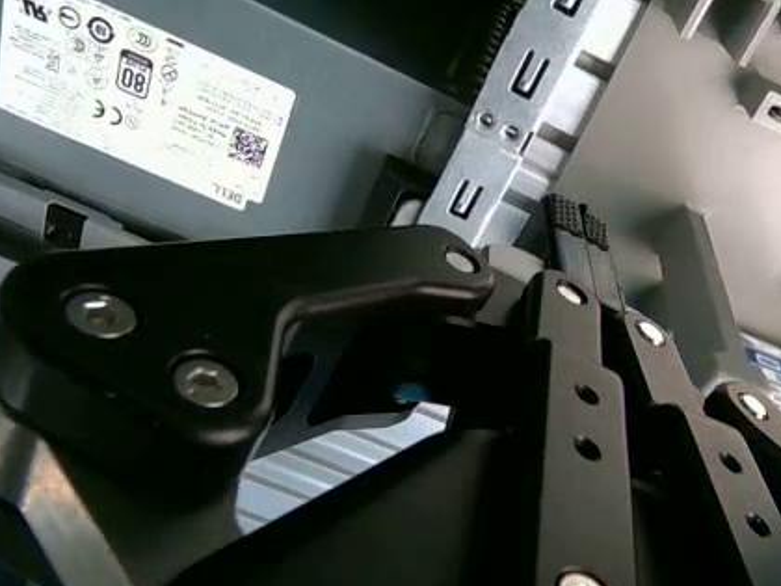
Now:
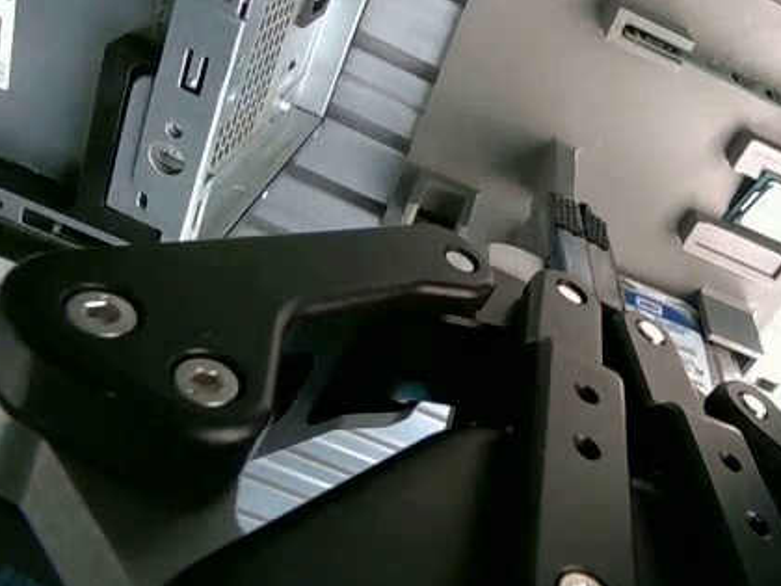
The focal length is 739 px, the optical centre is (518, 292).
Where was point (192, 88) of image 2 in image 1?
[460, 213]
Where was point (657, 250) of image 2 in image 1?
[775, 308]
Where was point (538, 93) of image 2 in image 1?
[672, 163]
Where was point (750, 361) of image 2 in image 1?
out of view
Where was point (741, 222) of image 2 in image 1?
out of view
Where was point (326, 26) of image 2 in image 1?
hidden
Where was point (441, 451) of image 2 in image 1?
on the gripper
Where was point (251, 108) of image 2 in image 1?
hidden
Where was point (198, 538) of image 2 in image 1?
on the gripper
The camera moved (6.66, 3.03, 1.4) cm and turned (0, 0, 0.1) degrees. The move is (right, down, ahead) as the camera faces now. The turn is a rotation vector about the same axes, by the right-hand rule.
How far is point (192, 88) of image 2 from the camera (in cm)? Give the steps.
In image 1: (460, 213)
Lens distortion: small
With the camera's turn undone = (460, 213) rotated by (0, 0, -0.1) degrees = (460, 213)
Shift in x = 460 - 192 = 268 px
Pixels from centre = 460 - 518 = -58 px
Depth = (focal length × move right - pixels from centre × move ahead) / shift = (739 × 6.66 - (-58) × 1.4) / 268 = (4921.74 - (-81.2)) / 268 = 5002.94 / 268 = 18.7 cm
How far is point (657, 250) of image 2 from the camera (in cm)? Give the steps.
In image 1: (775, 308)
Lens distortion: small
With the camera's turn undone = (775, 308) rotated by (0, 0, -0.1) degrees = (775, 308)
Shift in x = 775 - 657 = 118 px
Pixels from centre = 775 - 518 = 257 px
Depth = (focal length × move right - pixels from centre × move ahead) / shift = (739 × 6.66 - 257 × 1.4) / 118 = (4921.74 - 359.8) / 118 = 4561.94 / 118 = 38.7 cm
